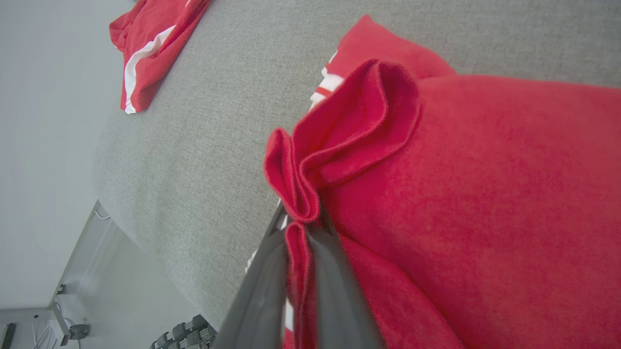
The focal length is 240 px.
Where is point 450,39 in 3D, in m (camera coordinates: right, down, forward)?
(0.081, -0.090, 0.135)

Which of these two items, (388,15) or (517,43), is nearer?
(517,43)

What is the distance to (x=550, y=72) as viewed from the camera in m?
0.11

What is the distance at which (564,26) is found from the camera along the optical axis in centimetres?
10.8

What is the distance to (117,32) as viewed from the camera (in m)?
0.32

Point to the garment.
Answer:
(485, 170)

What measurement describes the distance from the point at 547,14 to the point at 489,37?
28 mm

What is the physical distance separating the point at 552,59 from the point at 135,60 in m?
0.38

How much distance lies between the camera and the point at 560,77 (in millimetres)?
103

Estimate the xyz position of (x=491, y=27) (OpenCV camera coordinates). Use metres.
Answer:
(0.100, -0.091, 0.126)

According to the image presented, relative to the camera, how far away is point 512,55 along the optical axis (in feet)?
0.38

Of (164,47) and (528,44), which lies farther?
(164,47)

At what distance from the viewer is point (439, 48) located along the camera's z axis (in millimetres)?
136

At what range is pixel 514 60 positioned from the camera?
0.12 m

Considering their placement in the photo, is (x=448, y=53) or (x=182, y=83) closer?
(x=448, y=53)

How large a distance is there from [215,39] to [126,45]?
5.78 inches

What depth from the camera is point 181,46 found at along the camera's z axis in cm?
27.4
